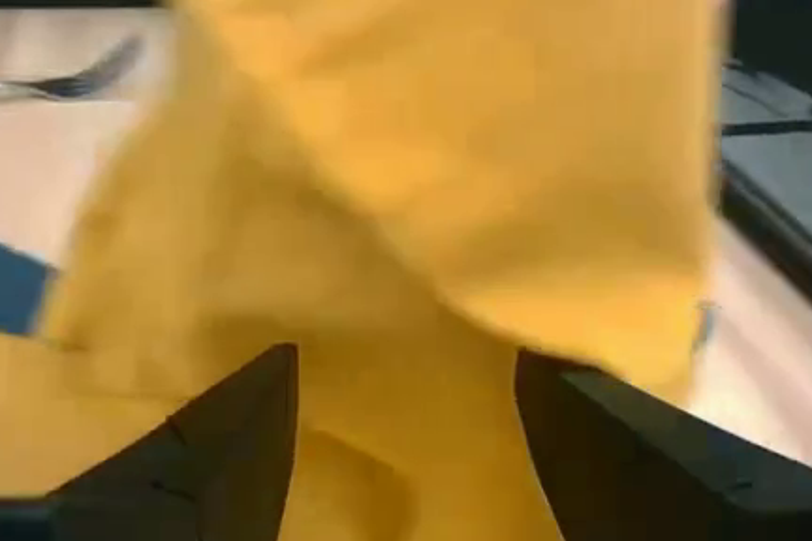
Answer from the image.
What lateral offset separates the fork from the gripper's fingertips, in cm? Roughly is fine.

left 18

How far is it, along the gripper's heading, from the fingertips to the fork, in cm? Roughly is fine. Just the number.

30

